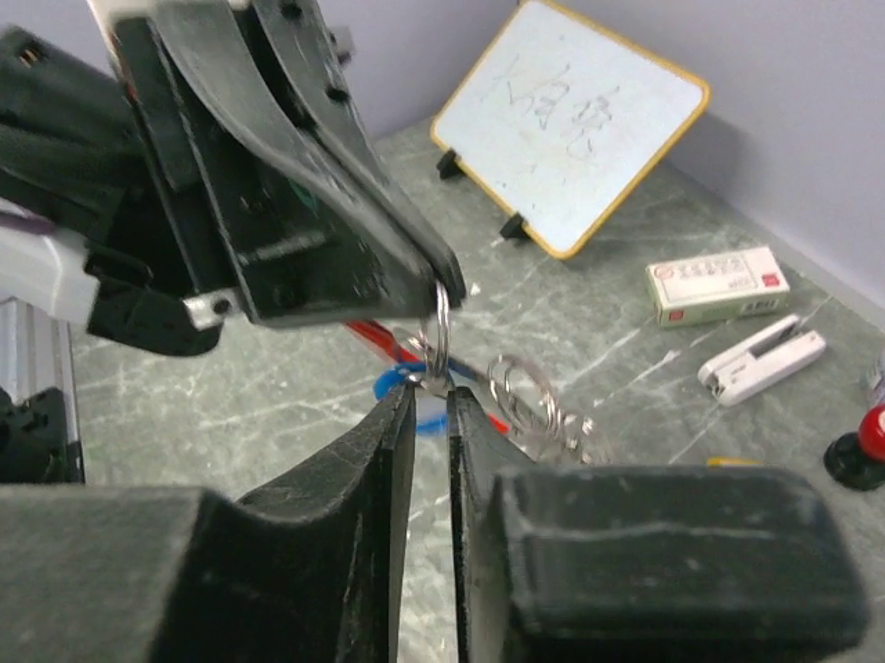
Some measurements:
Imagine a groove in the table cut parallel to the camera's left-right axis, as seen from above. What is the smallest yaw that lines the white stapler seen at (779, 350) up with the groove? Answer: 25 degrees.
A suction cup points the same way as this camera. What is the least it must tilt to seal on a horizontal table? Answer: 37 degrees.
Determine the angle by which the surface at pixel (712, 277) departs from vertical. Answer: 87 degrees.
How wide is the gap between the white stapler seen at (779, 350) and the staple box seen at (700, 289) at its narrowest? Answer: 2.1 cm.
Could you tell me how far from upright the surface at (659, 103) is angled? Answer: 56 degrees.
